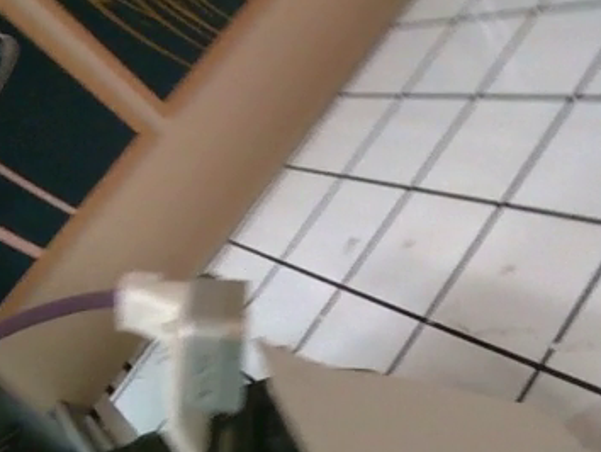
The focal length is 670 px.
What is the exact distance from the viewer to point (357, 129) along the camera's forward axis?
26.55 inches

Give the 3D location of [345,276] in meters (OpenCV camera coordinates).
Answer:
(0.036, 0.041, 0.536)

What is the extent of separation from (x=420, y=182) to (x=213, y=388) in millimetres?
339

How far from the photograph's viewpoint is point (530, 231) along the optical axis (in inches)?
17.06

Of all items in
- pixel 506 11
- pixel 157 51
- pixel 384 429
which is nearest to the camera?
pixel 384 429

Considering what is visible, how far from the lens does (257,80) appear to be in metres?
0.80

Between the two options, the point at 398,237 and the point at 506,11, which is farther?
the point at 506,11

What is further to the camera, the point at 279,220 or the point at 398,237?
the point at 279,220

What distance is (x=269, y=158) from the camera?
812 mm

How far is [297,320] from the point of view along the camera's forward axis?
54.1 cm

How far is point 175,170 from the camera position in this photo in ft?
2.51

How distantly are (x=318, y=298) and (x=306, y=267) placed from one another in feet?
0.15

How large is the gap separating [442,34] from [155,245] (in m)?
0.38

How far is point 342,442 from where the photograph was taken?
0.21 metres

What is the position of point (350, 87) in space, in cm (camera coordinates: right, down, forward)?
(5.5, -14.7, 74.1)

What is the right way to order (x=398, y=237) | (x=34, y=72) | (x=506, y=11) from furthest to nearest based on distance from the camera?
(x=34, y=72)
(x=506, y=11)
(x=398, y=237)

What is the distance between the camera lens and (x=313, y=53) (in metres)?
0.83

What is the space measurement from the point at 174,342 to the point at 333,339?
0.847 feet

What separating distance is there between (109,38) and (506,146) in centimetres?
42.6

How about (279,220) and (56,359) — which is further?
(56,359)

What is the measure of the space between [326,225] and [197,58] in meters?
0.28

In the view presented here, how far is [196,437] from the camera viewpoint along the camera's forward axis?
26.4cm

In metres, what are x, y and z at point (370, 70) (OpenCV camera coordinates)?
(0.077, -0.164, 0.735)
